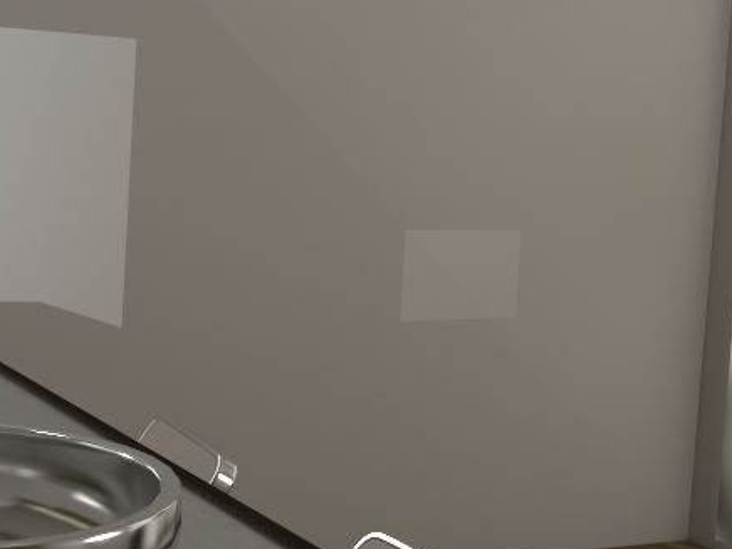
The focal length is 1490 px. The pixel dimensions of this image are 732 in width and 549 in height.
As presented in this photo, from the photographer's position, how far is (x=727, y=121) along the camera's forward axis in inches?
215

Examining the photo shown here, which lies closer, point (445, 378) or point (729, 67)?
point (445, 378)

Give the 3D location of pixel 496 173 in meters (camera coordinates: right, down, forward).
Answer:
(0.43, -0.34, 4.98)

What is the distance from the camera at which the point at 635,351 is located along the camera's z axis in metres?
5.40

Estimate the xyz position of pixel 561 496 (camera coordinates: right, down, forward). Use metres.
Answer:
(0.68, 0.77, 5.30)

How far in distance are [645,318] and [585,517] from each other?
0.74 metres

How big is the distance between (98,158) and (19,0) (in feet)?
1.65

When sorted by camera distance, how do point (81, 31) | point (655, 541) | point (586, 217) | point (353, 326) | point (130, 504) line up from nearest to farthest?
1. point (130, 504)
2. point (81, 31)
3. point (353, 326)
4. point (586, 217)
5. point (655, 541)

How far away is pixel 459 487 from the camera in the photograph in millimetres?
5062

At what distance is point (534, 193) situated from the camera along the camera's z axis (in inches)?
200

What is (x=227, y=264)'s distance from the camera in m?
4.50

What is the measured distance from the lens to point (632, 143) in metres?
5.27

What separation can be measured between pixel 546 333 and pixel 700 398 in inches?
30.6

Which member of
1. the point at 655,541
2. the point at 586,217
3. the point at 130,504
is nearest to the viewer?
the point at 130,504

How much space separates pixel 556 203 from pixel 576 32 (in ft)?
1.94

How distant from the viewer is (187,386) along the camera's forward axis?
4.48m

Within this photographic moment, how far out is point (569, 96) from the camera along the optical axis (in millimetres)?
5104

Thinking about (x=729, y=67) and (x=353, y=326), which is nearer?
(x=353, y=326)

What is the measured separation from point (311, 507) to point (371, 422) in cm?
33

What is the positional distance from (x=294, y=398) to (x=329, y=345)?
20cm

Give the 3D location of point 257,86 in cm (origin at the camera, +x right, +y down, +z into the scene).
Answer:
(-33, -57, 447)

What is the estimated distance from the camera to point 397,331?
485 cm

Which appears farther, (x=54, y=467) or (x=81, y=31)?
(x=81, y=31)
